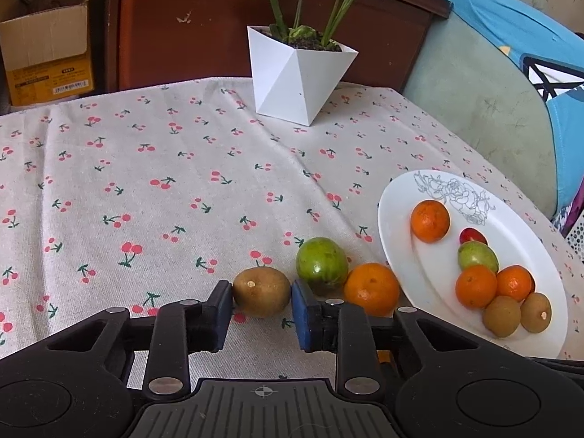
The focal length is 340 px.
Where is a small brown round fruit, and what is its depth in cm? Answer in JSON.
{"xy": [262, 291], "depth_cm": 15.2}
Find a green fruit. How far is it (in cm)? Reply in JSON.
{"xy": [322, 264], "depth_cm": 17.8}
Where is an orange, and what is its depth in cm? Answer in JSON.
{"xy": [372, 286], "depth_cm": 17.4}
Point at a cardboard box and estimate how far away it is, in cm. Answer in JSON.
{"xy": [43, 24], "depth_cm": 30.7}
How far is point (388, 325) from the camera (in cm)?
9.2
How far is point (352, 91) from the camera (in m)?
0.434
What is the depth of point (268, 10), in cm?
32.0
